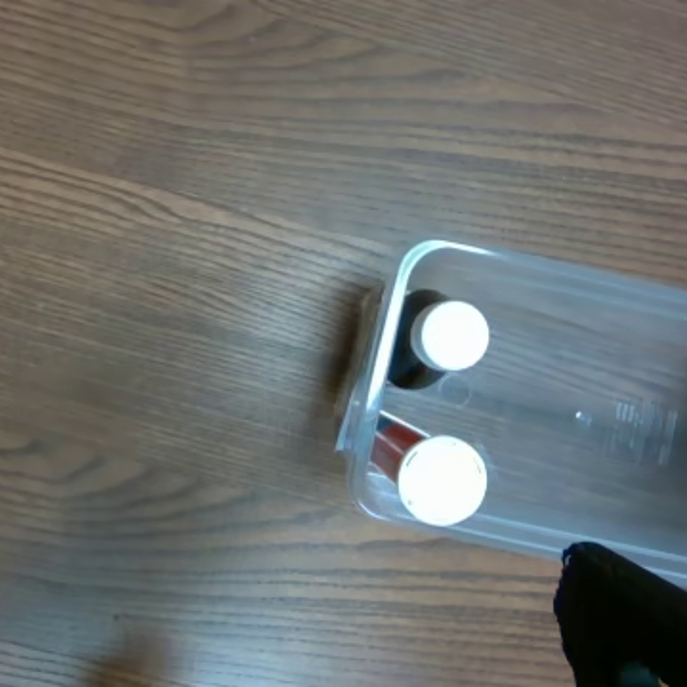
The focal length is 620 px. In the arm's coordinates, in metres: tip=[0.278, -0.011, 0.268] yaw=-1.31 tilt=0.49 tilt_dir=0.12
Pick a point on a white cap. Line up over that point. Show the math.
White cap: pixel (441, 474)
Where the gripper would land: (223, 414)
Error right in the image ≈ 0.081 m
Error up in the image ≈ -0.011 m
Image right, in the arm's axes = (cos(yaw), sin(yaw)) = (cos(-1.31), sin(-1.31)) = (0.258, -0.966)
Image up, in the arm's axes = (-sin(yaw), cos(yaw)) = (0.966, 0.258)
Move = error right × image right + error up × image up = 0.081 × (0.258, -0.966) + (-0.011) × (0.966, 0.258) = (0.010, -0.081) m
Target = tip + move = (0.278, -0.011) + (0.010, -0.081) = (0.288, -0.092) m
Distance to move = √(0.010² + (-0.081)²) = 0.082 m
Lined up already (within 0.02 m)? 0.082 ≥ 0.02, so no
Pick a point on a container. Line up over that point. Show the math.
Container: pixel (642, 403)
Where the gripper would land: (223, 414)
Error right in the image ≈ 0.262 m
Error up in the image ≈ 0.008 m
Image right, in the arm's axes = (cos(yaw), sin(yaw)) = (cos(-1.31), sin(-1.31)) = (0.258, -0.966)
Image up, in the arm's axes = (-sin(yaw), cos(yaw)) = (0.966, 0.258)
Move = error right × image right + error up × image up = 0.262 × (0.258, -0.966) + 0.008 × (0.966, 0.258) = (0.075, -0.251) m
Target = tip + move = (0.278, -0.011) + (0.075, -0.251) = (0.353, -0.262) m
Distance to move = √(0.075² + (-0.251)²) = 0.262 m
Lined up already (within 0.02 m)? 0.262 ≥ 0.02, so no
